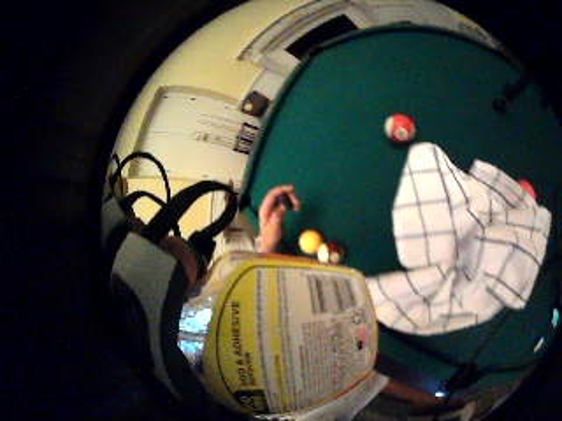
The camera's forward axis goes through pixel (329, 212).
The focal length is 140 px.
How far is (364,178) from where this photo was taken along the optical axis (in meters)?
0.302

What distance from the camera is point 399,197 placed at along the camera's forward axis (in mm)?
241

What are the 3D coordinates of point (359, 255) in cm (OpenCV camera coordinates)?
(6.2, 9.1, 29.3)

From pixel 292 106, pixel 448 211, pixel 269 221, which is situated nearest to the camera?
pixel 448 211

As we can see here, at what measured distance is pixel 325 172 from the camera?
14.59 inches

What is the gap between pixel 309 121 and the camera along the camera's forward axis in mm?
445

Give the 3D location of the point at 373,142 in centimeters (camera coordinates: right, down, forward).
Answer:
(9.9, -15.8, 29.3)

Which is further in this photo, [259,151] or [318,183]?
[259,151]

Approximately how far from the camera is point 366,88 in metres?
0.310

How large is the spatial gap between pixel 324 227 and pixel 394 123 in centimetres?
28.1

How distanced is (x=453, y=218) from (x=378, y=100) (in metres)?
0.330

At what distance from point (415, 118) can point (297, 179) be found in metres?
0.370

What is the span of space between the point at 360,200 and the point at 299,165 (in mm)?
251

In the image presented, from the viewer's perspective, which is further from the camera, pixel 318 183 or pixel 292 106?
pixel 292 106

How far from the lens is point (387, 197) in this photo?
0.268m

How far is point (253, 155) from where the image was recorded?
651 mm

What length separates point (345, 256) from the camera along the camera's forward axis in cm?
31.2

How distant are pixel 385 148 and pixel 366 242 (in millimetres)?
207

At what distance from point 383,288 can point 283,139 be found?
622 mm

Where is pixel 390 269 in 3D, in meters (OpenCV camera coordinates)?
(0.118, 0.110, 0.248)

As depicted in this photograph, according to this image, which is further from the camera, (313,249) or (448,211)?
(313,249)

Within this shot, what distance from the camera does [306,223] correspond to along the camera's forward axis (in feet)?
1.304

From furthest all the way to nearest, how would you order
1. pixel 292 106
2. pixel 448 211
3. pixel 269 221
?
1. pixel 292 106
2. pixel 269 221
3. pixel 448 211
